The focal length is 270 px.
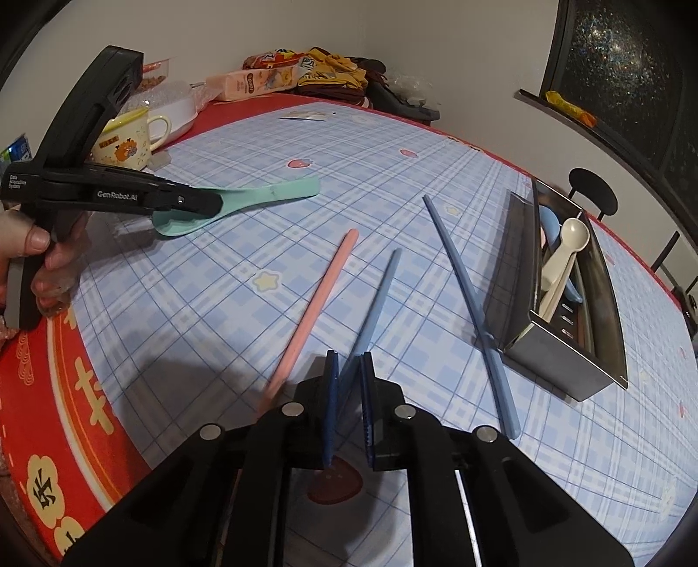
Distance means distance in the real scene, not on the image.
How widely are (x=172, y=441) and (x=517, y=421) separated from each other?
6.92 inches

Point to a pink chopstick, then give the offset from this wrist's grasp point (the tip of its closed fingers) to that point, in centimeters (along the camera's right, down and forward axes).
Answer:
(319,301), offset (-1.7, -3.0, 2.4)

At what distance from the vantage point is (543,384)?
132 millimetres

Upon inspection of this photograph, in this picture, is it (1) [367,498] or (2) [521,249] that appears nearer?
(1) [367,498]

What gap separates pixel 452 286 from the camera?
0.18 m

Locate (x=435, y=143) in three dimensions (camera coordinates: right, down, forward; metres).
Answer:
(0.151, -0.252, 0.395)

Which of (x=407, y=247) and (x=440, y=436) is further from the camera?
(x=407, y=247)

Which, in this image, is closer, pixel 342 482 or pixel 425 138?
pixel 342 482

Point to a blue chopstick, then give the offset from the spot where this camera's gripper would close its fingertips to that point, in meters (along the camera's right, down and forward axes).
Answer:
(380, 297), offset (0.019, -0.032, 0.035)

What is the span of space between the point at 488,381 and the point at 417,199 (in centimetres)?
18.5

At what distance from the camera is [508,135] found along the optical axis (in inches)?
34.50

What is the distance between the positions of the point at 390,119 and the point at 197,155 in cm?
38.4

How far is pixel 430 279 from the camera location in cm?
17.9

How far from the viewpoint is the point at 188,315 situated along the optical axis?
13.9 cm

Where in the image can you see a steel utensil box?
[519,279]

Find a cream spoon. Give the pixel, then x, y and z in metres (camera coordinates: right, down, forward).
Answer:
(563,253), at (0.192, -0.033, 0.180)

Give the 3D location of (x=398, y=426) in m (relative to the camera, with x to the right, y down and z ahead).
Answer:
(0.015, 0.040, 0.071)

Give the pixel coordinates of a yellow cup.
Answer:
[127,144]

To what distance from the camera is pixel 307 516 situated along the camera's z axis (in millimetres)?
83

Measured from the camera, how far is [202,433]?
0.197 feet

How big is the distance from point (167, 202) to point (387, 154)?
0.916 feet

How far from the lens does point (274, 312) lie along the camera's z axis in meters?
0.15
